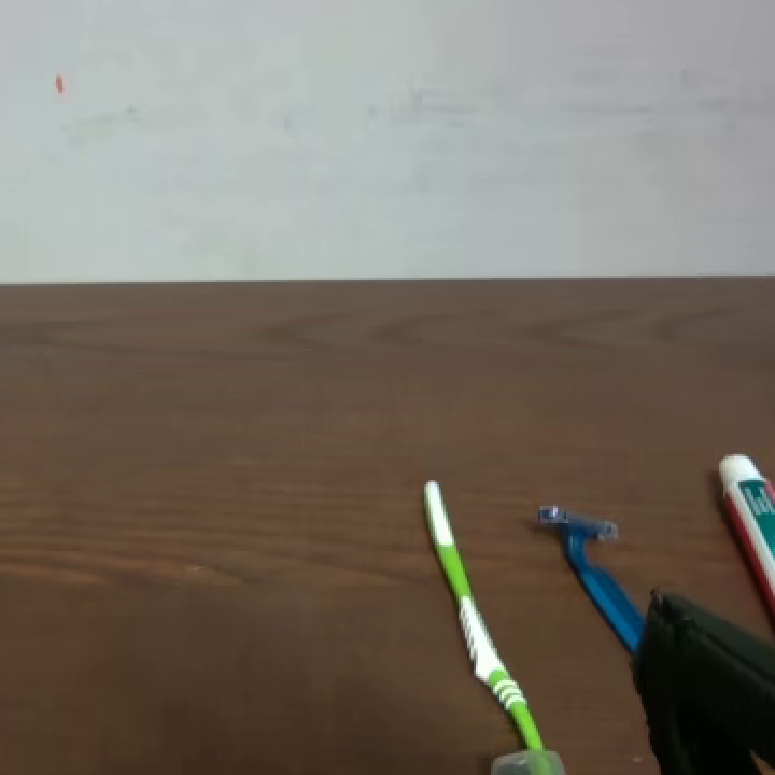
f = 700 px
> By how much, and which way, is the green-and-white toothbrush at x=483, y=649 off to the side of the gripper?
Right by 78 millimetres
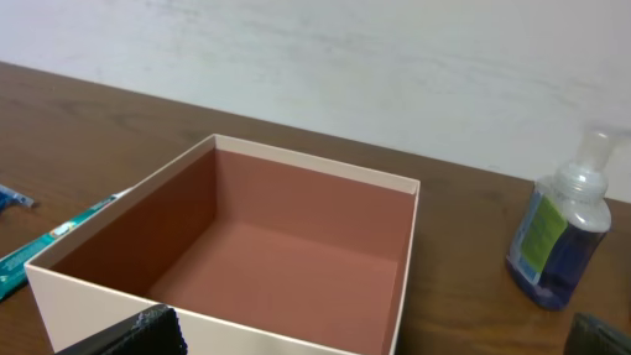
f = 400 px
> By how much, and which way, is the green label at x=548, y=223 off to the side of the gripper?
Right by 154 millimetres
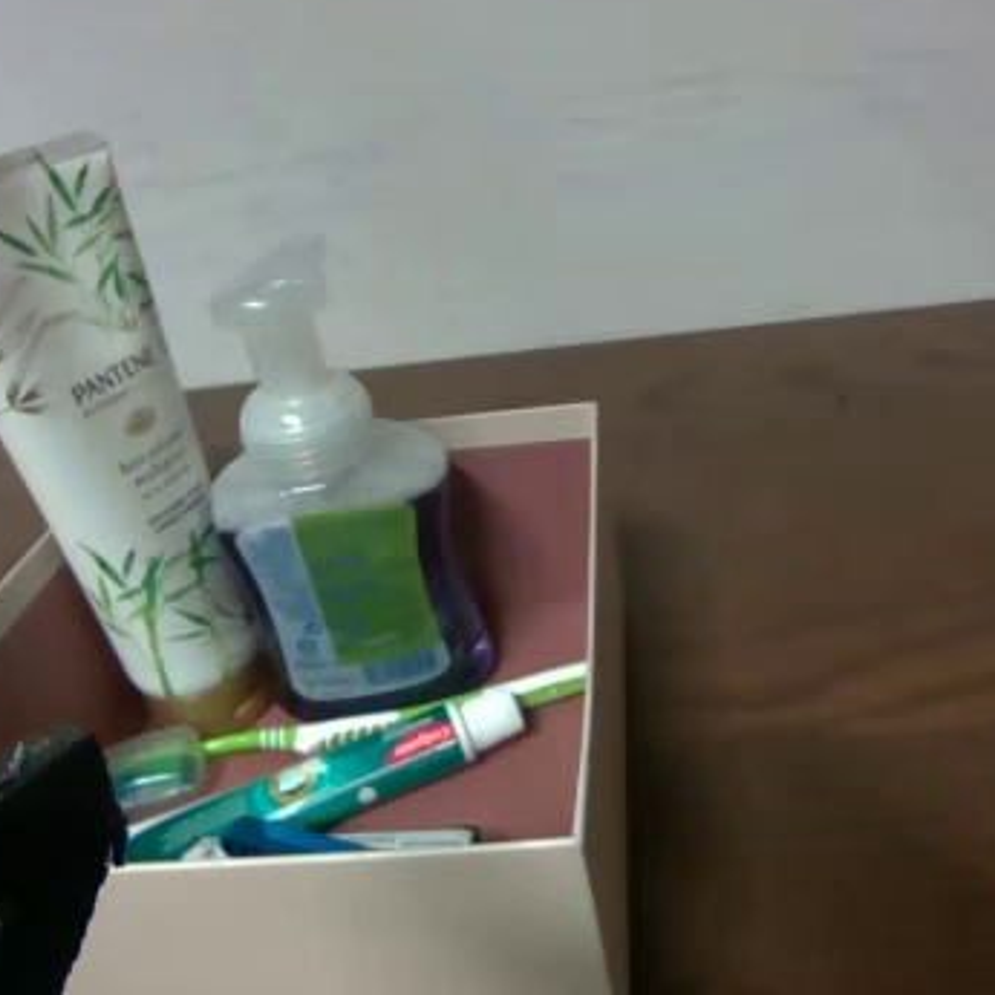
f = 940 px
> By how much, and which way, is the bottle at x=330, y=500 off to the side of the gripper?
Left by 69 millimetres
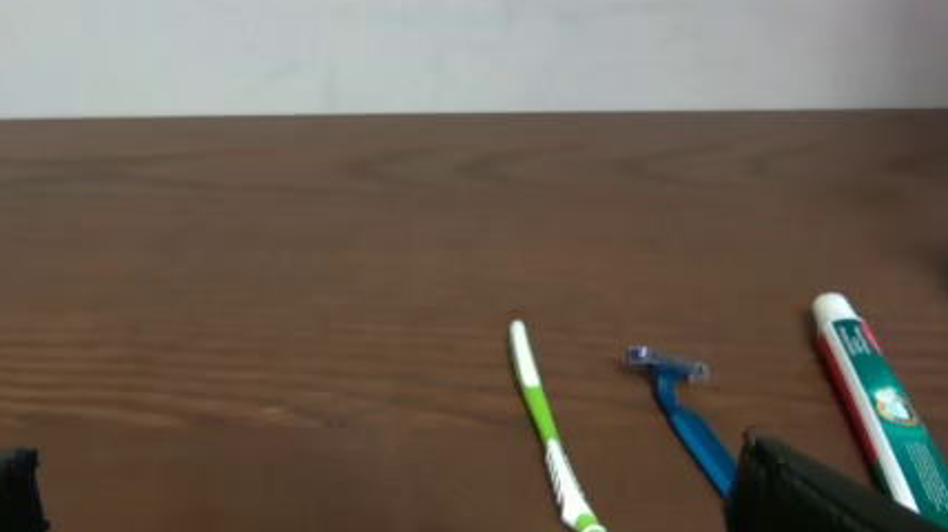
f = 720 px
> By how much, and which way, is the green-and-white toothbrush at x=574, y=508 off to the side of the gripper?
Right by 78 millimetres
